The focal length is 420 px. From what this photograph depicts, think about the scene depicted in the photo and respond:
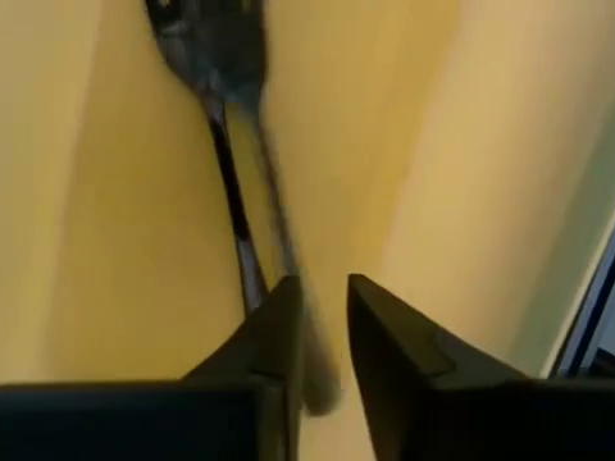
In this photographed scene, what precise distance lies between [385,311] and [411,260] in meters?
0.092

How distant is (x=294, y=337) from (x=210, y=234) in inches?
2.52

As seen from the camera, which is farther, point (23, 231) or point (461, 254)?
point (461, 254)

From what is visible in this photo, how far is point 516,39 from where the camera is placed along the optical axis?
16.0cm

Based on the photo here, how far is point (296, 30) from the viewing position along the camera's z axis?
127 millimetres

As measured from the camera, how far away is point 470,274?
0.601 feet

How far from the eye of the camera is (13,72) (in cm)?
10.3

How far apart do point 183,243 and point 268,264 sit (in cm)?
3.0

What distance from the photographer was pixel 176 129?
121mm

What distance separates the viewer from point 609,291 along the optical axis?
211 millimetres

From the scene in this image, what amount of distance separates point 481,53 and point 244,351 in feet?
0.472

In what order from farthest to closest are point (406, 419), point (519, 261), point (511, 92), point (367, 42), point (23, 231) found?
point (519, 261), point (511, 92), point (367, 42), point (23, 231), point (406, 419)

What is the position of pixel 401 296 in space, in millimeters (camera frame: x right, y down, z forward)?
(38, 27, 172)

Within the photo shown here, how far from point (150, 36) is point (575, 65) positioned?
0.165m

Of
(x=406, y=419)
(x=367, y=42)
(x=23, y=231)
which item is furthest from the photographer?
(x=367, y=42)

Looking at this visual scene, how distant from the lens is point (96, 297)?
125 mm

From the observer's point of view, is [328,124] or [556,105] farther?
[556,105]

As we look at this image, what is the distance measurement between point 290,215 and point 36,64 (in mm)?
86

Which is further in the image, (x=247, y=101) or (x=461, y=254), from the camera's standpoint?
(x=461, y=254)

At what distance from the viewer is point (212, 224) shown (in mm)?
132

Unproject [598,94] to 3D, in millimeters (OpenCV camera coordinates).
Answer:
(122, -57, 183)

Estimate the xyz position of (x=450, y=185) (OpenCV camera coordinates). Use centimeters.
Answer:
(5.6, -1.8, 16.7)

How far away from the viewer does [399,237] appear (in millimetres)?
165
